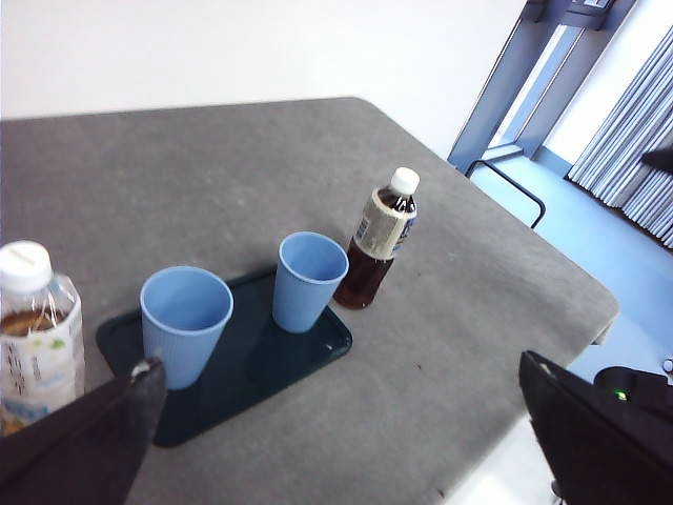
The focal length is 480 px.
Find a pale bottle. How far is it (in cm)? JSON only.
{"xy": [37, 336], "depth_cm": 31.6}
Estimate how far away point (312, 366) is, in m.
0.580
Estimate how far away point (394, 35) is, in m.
1.207
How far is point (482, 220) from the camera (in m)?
0.992
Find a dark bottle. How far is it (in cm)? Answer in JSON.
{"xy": [381, 239], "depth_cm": 57.5}
